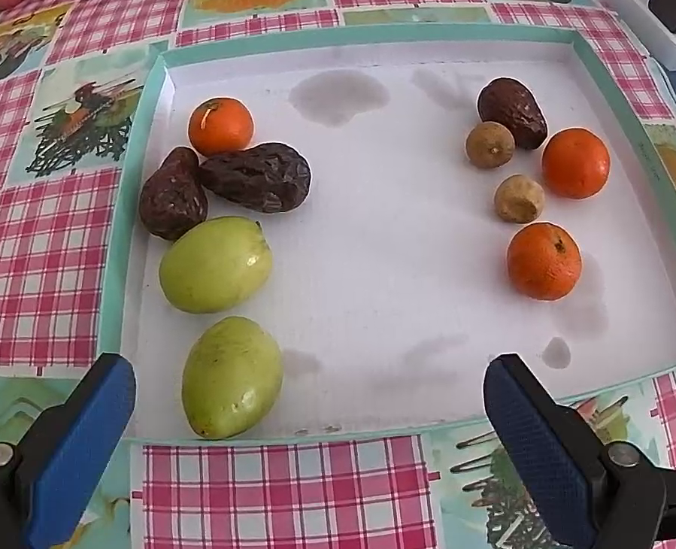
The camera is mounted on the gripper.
is the point at (245, 80) more distant from the lens than the point at (134, 516) -> yes
Can you estimate how far the point at (53, 360) is from the point at (33, 99)? -> 22.2 cm
I'd like to know the distance between the point at (216, 312) and the point at (280, 535). -> 10.1 cm
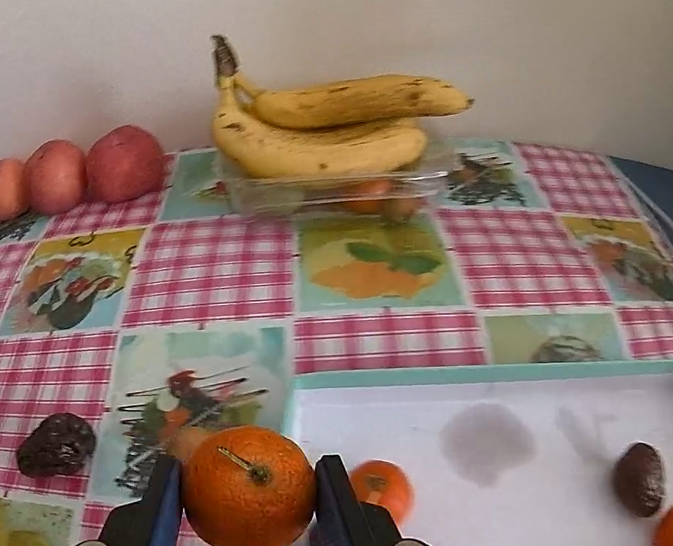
is the point at (303, 456) more distant from the lens than the point at (184, 404) -> no
Can you estimate how far the point at (264, 178) is from the point at (449, 475)? -> 23.0 cm
I'd like to know the distance between the point at (6, 484) and the point at (300, 112). -> 34.7 cm
